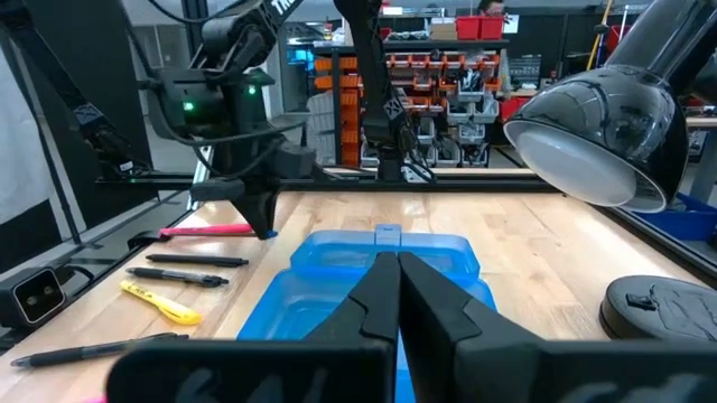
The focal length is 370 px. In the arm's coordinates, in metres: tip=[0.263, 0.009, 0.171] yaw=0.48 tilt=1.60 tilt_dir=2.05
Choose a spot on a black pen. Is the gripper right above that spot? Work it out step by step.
Black pen: pixel (75, 354)
Where the gripper would land: below the image
Error right in the image: about -0.273 m
Error up in the image: about 0.168 m
Image right, in the arm's axes = (cos(yaw), sin(yaw)) = (cos(0.48), sin(0.48)) = (0.887, 0.462)
Image up, in the arm's axes = (-sin(yaw), cos(yaw)) = (-0.462, 0.887)
Move = error right * image right + error up * image up = -0.273 * (0.887, 0.462) + 0.168 * (-0.462, 0.887) = (-0.320, 0.023) m
Target = tip + move = (0.263, 0.009) + (-0.320, 0.023) = (-0.057, 0.032) m
Distance to move = sqrt((-0.320)^2 + 0.023^2) = 0.321 m
Lined up (within 0.02 m)? 0.321 >= 0.02, so no
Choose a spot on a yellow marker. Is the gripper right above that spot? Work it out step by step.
Yellow marker: pixel (175, 311)
Where the gripper would land: below the image
Error right in the image: about -0.209 m
Error up in the image: about 0.226 m
Image right, in the arm's axes = (cos(yaw), sin(yaw)) = (cos(0.48), sin(0.48)) = (0.887, 0.462)
Image up, in the arm's axes = (-sin(yaw), cos(yaw)) = (-0.462, 0.887)
Move = error right * image right + error up * image up = -0.209 * (0.887, 0.462) + 0.226 * (-0.462, 0.887) = (-0.290, 0.104) m
Target = tip + move = (0.263, 0.009) + (-0.290, 0.104) = (-0.027, 0.113) m
Distance to move = sqrt((-0.290)^2 + 0.104^2) = 0.308 m
Lined up (within 0.02 m)? 0.308 >= 0.02, so no
